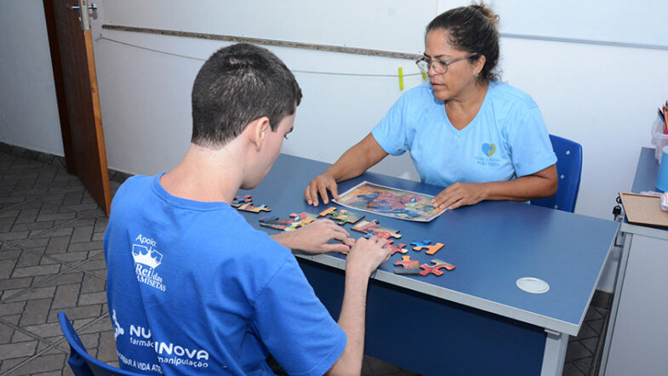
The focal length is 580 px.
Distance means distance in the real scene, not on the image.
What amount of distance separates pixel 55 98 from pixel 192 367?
4687 mm

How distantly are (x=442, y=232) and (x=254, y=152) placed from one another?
0.83m

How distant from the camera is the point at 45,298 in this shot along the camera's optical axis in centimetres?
326

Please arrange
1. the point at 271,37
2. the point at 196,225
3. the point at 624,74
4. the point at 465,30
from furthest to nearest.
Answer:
the point at 271,37
the point at 624,74
the point at 465,30
the point at 196,225

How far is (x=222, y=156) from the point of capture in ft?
4.03

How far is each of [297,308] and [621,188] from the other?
7.69 feet

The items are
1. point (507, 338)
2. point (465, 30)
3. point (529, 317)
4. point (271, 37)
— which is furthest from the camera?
point (271, 37)

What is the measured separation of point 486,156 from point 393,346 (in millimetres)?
850

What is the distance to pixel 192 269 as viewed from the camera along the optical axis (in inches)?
44.2

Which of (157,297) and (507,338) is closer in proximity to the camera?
(157,297)

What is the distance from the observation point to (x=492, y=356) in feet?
5.91

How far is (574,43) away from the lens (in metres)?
2.84

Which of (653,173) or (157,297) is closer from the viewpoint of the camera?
(157,297)

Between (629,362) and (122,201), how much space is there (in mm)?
1808

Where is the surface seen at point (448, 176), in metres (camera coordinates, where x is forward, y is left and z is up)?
(2.42, -0.48, 0.05)

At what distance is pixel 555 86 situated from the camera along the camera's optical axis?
9.61 ft

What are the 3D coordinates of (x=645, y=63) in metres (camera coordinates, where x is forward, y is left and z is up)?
(2.72, -1.46, 0.58)

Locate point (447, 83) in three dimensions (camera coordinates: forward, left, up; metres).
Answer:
(2.28, -0.44, 0.41)

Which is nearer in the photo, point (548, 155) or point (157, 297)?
point (157, 297)

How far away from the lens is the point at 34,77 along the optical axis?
5.26 meters

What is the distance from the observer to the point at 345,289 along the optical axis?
4.81 feet

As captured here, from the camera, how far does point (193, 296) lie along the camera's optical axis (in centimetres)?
114

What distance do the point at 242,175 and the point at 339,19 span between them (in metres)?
2.40
